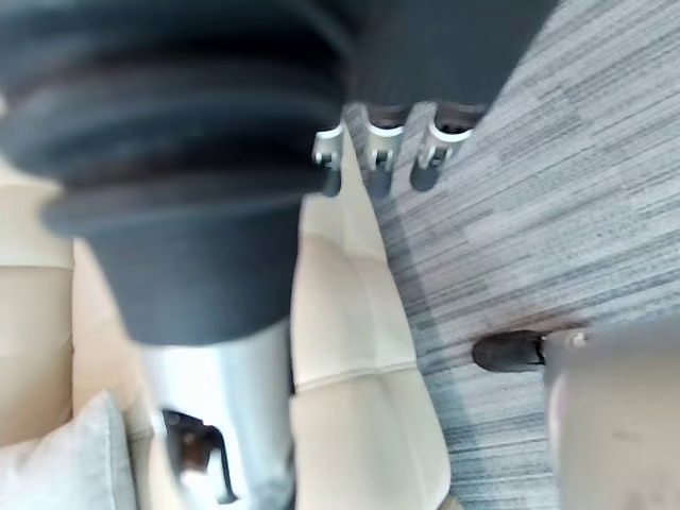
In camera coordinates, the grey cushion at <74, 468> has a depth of 0.382 meters.
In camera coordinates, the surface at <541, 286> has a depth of 0.532 meters.
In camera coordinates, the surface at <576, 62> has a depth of 0.550 meters.
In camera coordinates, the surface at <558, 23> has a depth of 0.575 meters.
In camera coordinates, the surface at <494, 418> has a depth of 0.545 meters.
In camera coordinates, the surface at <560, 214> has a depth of 0.531 meters.
